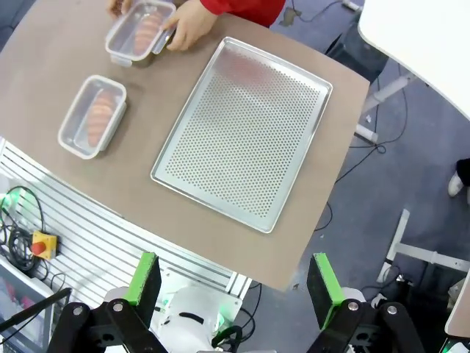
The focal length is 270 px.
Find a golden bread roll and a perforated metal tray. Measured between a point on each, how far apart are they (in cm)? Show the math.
Golden bread roll: at (103, 106), depth ~ 58.7 cm
Perforated metal tray: at (232, 154), depth ~ 61.0 cm
Gap across the image ~ 34.3 cm
Depth gap = 61.0 - 58.7 = 2.3 cm
Straight-line distance = sqrt(gap across the image**2 + depth gap**2) = sqrt(34.3**2 + 2.3**2) = 34.4 cm
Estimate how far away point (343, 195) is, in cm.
154.4
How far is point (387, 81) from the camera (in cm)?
160.0
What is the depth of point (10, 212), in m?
0.696
